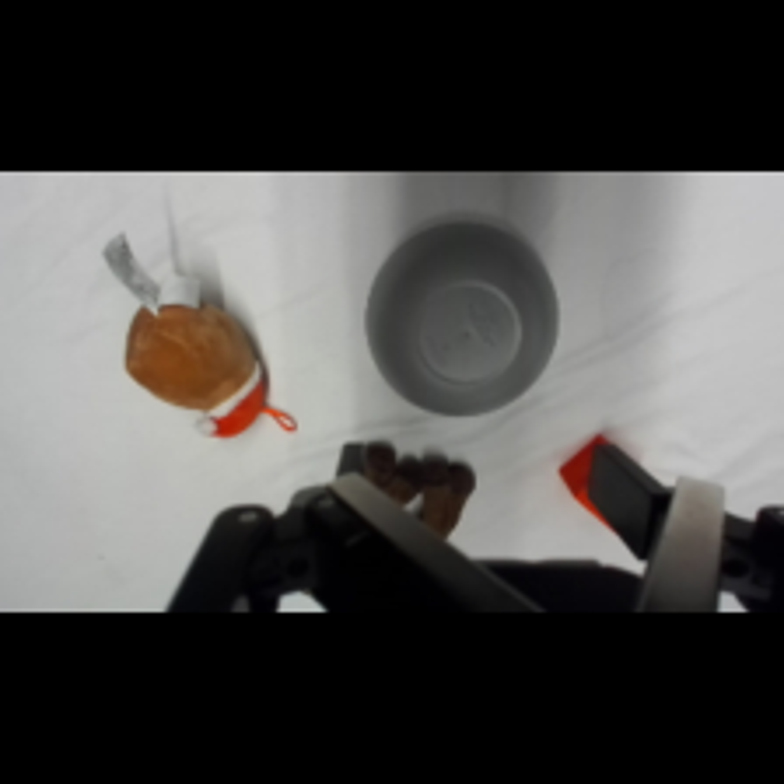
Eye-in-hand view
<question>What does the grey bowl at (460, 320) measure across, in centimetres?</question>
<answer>15.7</answer>
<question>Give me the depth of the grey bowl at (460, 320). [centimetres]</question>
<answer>33.4</answer>
